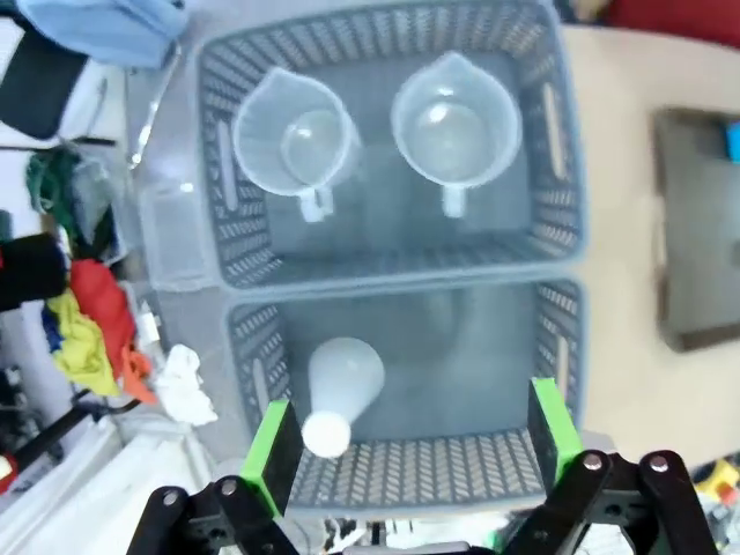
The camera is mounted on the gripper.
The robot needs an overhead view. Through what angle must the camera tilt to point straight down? Approx. 13°.
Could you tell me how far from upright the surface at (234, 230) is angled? Approx. 2°.
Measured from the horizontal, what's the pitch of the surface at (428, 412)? Approx. 2°.
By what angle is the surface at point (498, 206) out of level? Approx. 1°.
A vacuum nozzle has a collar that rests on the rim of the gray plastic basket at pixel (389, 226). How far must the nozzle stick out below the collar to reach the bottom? Approx. 12.3 centimetres.
